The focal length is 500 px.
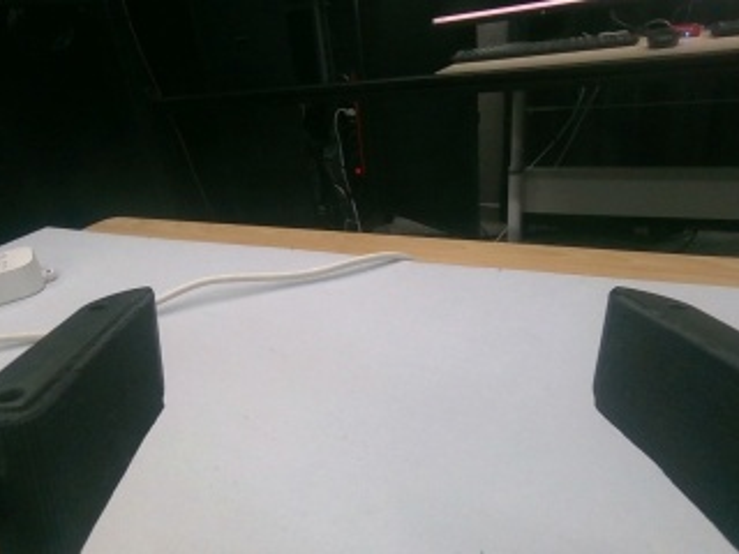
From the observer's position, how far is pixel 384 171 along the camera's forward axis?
7.326 ft

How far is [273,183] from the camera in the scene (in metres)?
1.74

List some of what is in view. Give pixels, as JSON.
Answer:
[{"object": "cord", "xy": [273, 278]}]

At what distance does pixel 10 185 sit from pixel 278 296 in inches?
42.85

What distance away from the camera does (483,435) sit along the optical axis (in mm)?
250

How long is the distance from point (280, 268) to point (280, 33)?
4.299 feet

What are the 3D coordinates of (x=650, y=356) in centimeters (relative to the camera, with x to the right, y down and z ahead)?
(4.7, 1.3, 8.9)

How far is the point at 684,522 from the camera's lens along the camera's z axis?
20.2cm

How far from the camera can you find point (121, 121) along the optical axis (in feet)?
4.77

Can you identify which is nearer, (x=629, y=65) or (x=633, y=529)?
(x=633, y=529)

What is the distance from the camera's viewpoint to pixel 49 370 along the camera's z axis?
0.203ft

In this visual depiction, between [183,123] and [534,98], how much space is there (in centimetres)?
128.6

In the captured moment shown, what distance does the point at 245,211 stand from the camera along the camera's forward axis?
173.8 cm

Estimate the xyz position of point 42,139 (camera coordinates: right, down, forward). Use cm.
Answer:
(-83.8, -35.3, 120.8)

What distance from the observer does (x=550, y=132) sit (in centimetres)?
198.6

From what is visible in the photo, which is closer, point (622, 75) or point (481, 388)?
point (481, 388)

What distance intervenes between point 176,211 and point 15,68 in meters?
0.59

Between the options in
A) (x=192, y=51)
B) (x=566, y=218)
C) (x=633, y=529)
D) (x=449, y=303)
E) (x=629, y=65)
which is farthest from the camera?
(x=566, y=218)
